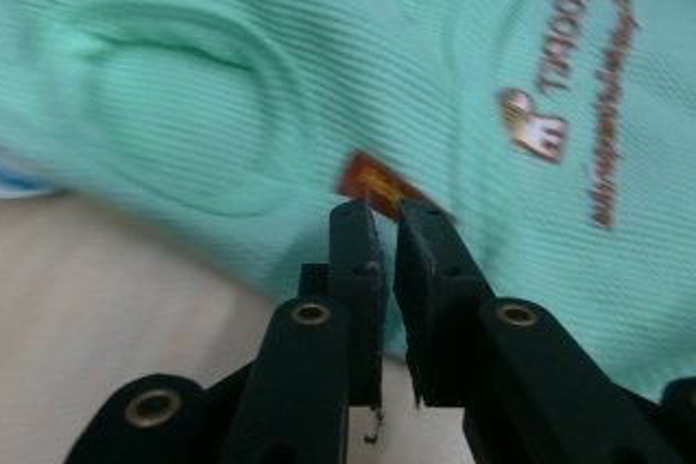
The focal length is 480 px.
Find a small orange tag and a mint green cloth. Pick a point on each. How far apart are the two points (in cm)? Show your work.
Small orange tag: pixel (369, 181), depth ~ 11.2 cm
Mint green cloth: pixel (566, 81), depth ~ 13.7 cm
Difference in the image plane ~ 6.6 cm
Depth difference = 13.7 - 11.2 = 2.5 cm
Total distance = sqrt(difference in the image plane**2 + depth difference**2) = sqrt(6.6**2 + 2.5**2) = 7.1 cm
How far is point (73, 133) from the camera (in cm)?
10.3
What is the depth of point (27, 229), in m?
0.117
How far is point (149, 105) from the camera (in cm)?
11.3
